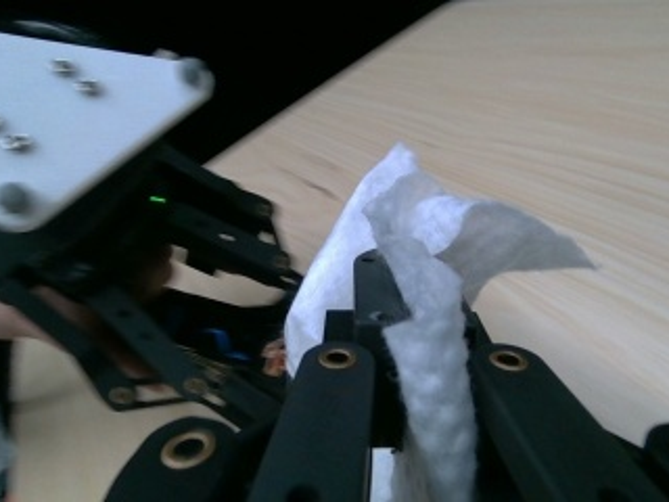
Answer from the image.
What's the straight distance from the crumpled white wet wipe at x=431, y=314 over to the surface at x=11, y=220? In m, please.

0.091 m

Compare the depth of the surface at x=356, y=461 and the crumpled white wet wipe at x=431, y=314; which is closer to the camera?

the surface at x=356, y=461

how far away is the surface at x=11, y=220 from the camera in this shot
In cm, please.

10.0 cm

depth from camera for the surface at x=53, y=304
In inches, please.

5.9 in

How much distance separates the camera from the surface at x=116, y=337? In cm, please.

15.5 cm

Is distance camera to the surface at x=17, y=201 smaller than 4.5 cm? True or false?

false

